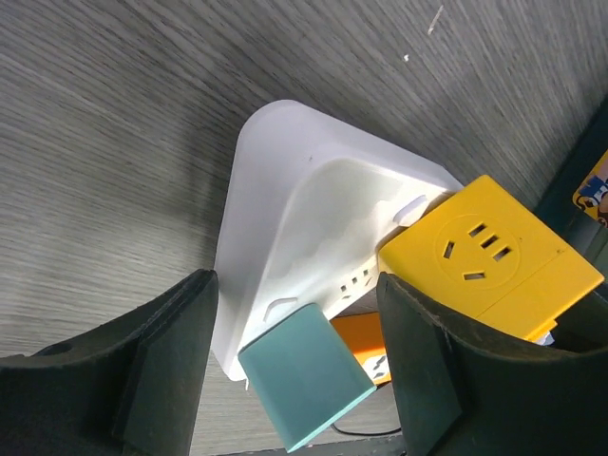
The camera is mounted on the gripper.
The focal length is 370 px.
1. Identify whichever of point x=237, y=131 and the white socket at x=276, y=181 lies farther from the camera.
point x=237, y=131
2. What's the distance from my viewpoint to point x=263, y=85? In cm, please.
13.9cm
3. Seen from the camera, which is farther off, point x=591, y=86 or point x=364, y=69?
point x=591, y=86
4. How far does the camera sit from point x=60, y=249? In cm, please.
14.5cm
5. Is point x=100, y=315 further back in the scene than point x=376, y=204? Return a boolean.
true
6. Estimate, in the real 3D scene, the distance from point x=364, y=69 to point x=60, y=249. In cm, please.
14.1cm
